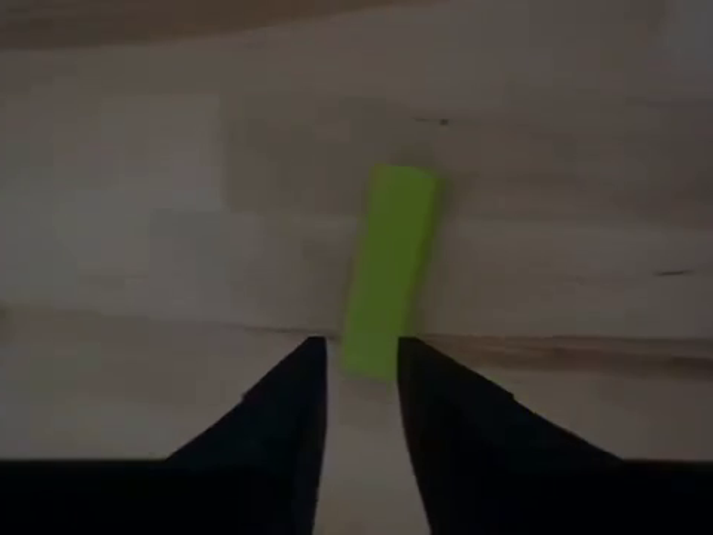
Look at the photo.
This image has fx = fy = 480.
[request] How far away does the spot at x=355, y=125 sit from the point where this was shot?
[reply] Approx. 18.2 cm
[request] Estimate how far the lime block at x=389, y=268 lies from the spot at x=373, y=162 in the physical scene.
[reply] Approx. 4.1 cm
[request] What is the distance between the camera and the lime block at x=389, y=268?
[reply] Approx. 17.6 cm
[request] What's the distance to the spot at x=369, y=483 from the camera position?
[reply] Approx. 20.1 cm
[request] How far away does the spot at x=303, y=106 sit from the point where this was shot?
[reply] Approx. 18.4 cm
